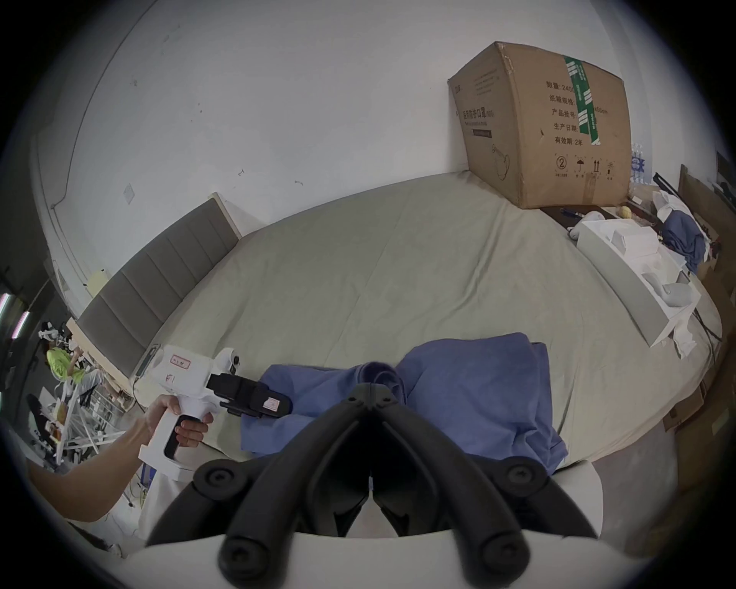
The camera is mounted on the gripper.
Input: please estimate depth for point (518, 235)
(Unit: m) Digits only.
Output: 0.419
Input: Estimate the camera's range to point (507, 175). (Unit: m) Digits only.
Output: 0.539
Input: How far into the scene is point (401, 285), counting from the camera, in m? Digits only.
Output: 0.413
Input: What's the straight distance from point (307, 410) over to point (403, 150), in m? Digits only.
Output: 1.166
Input: What's the camera depth reading for point (557, 285), in m? Digits only.
Output: 0.285
Input: camera distance: point (403, 150) less than point (263, 426)?
Output: no
Input: distance from camera to point (307, 410), in m? Digits only.
Output: 0.241
